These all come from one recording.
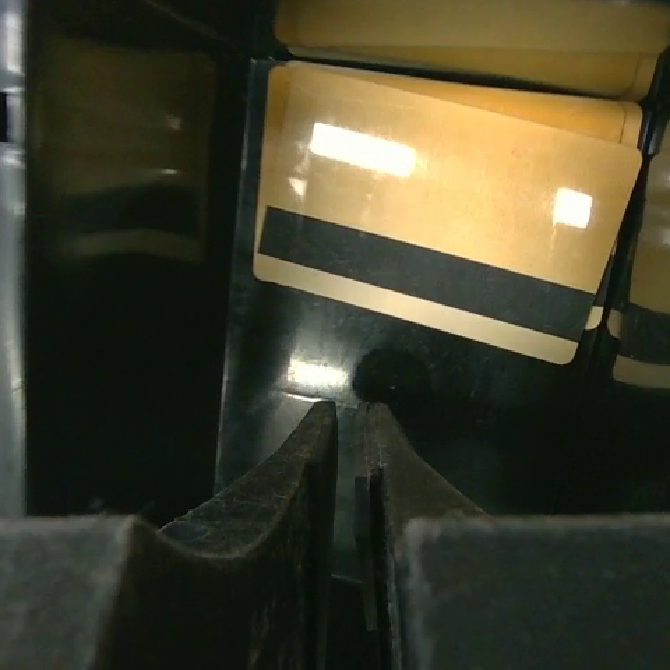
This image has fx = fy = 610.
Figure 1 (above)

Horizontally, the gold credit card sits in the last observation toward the right.
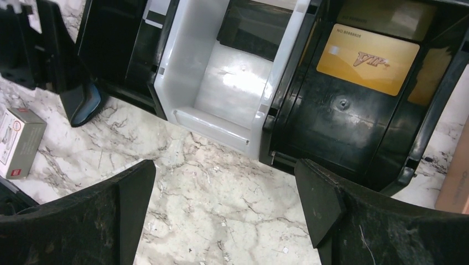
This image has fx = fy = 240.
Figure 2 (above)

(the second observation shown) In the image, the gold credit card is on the right.
